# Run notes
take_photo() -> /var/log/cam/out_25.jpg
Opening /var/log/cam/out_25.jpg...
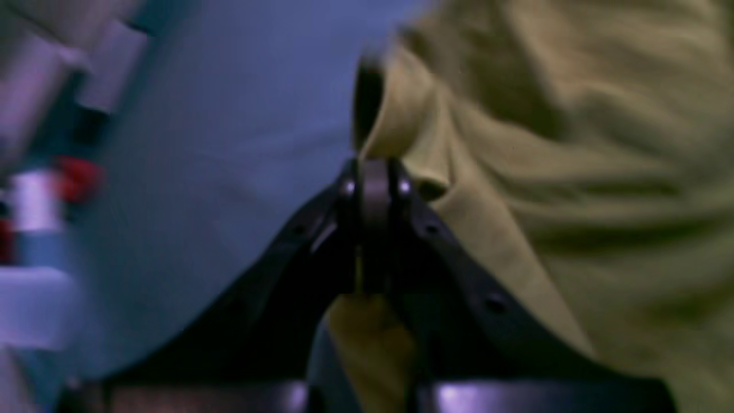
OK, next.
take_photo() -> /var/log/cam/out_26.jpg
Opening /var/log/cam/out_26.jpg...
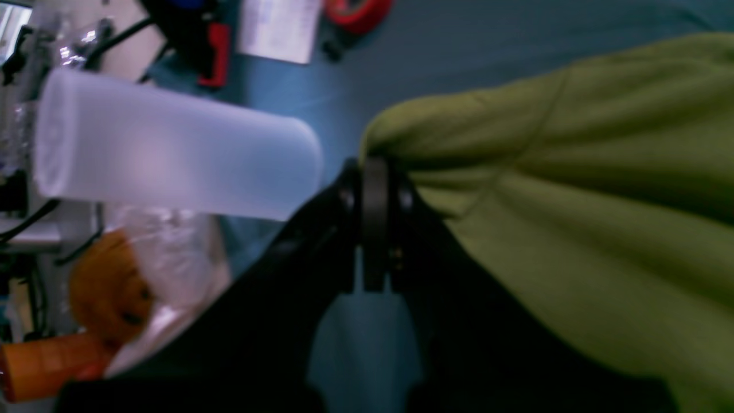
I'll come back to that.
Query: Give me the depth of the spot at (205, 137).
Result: The camera depth at the spot at (205, 137) is 6.3 in.
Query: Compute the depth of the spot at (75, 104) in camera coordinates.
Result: The camera sees the spot at (75, 104) at a depth of 4.6 in.
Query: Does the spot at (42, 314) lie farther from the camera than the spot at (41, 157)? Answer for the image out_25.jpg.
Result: No
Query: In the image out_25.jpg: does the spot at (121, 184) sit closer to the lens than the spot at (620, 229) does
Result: No
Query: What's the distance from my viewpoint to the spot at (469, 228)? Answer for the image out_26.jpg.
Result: The camera sees the spot at (469, 228) at a depth of 6.3 in.
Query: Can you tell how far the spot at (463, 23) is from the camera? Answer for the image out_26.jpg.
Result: The distance between the lens and the spot at (463, 23) is 7.1 in.
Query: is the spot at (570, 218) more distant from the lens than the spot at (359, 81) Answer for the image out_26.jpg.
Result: No
